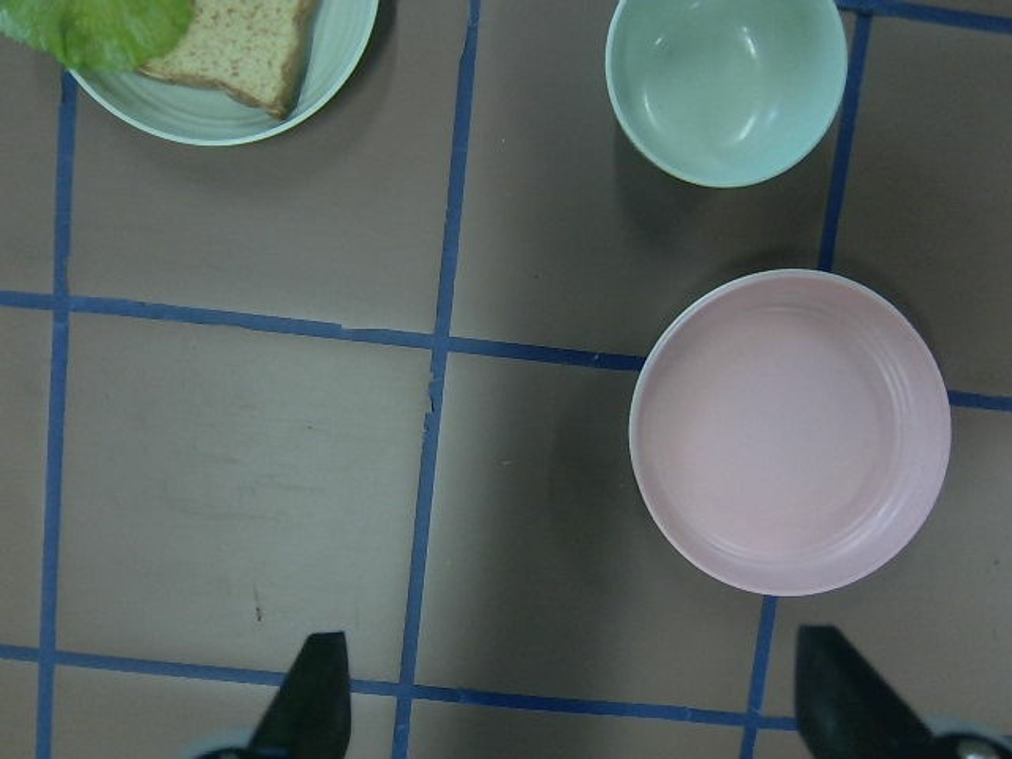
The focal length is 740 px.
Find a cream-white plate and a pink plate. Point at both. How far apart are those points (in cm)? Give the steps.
Cream-white plate: at (169, 111), depth ≈ 44.7 cm
Pink plate: at (788, 422), depth ≈ 48.2 cm
Offset across the image ≈ 43.2 cm
Depth offset = 48.2 - 44.7 = 3.5 cm
Distance = √(offset across the image² + depth offset²) = √(43.2² + 3.5²) = 43.3 cm
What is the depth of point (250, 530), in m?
0.50
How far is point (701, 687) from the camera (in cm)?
52.2
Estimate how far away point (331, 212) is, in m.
0.47
